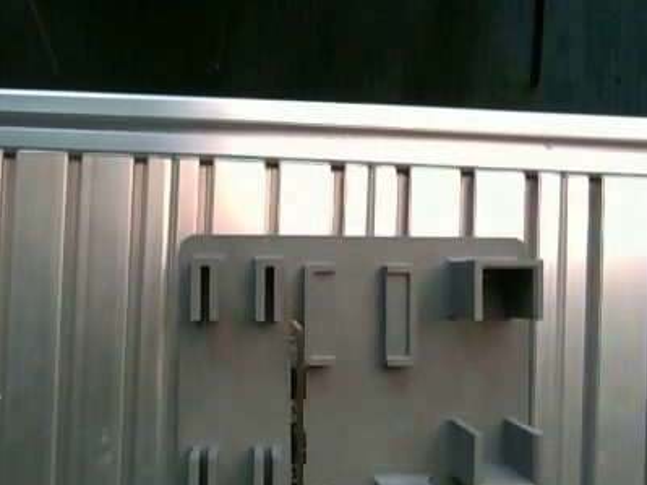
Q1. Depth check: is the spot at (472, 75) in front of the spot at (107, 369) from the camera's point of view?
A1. No

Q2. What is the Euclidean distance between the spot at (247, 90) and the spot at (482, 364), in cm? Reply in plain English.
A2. About 92.7 centimeters, straight-line.

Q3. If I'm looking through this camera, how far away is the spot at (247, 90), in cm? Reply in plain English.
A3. 121.1 centimeters or so.

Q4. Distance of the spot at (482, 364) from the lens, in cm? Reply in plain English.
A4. The spot at (482, 364) sits about 39.0 centimeters away.

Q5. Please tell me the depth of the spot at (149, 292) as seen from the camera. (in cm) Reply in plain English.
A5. It's 37.3 centimeters away.

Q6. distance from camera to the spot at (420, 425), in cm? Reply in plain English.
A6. The depth is 38.2 centimeters.

